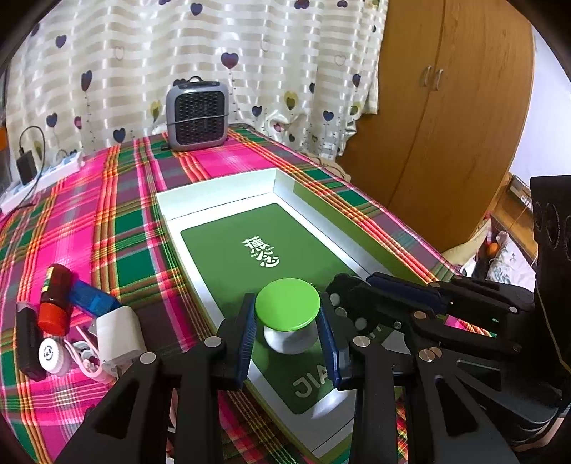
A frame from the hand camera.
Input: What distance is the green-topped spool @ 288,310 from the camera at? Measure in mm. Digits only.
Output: 103
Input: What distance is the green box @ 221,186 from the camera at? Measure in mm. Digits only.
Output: 225
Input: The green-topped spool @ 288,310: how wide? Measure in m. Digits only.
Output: 0.028
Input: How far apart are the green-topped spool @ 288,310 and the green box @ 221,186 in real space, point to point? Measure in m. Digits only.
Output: 0.168
